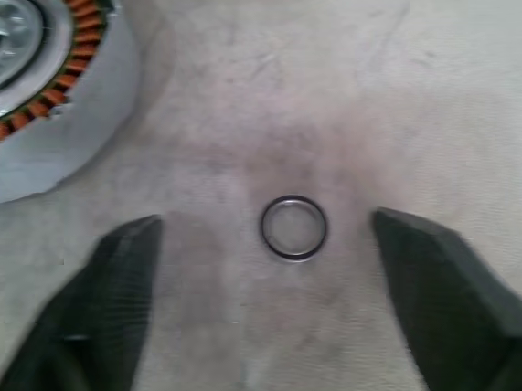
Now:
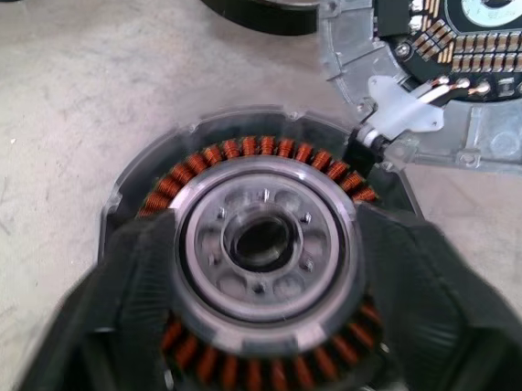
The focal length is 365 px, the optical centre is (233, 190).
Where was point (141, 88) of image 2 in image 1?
out of view
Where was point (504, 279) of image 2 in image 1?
[226, 50]
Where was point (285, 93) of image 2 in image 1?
out of view
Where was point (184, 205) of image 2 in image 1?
out of view
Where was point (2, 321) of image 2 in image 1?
out of view
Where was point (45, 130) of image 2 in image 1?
out of view
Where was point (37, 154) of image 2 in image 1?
out of view
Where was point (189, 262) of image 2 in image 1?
out of view
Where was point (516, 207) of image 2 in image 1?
out of view
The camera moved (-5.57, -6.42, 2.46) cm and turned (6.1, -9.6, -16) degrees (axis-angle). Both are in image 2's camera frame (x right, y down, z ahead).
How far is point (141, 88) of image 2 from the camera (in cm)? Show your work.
Same point in image 1: out of view, so can't triangulate
Depth by eye ≈ 17.9 cm
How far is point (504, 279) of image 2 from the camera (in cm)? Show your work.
Same point in image 1: (226, 50)
Lens distortion: small
Without the rotation = (226, 50) rotated by (-6.1, 9.6, 16) degrees = (319, 102)
Disparity in x = 319 - 504 = -185 px
Pixels from centre = 319 - 233 = 86 px
Depth = (focal length × move right - pixels from centre × move ahead) / disparity = (365 × (-5.57) - 86 × 2.46) / (-185) = (-2033.05 - 211.56) / (-185) = -2244.61 / (-185) = 12.1 cm
